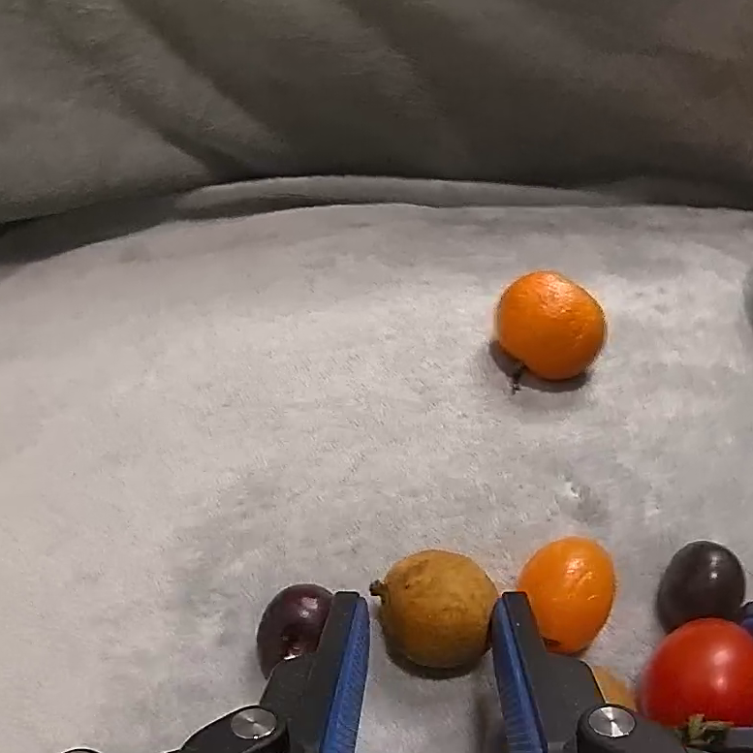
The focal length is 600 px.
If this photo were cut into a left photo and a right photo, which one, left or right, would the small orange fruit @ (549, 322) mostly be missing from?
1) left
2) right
1) left
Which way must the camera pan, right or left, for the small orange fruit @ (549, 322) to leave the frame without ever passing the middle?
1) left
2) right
1) left
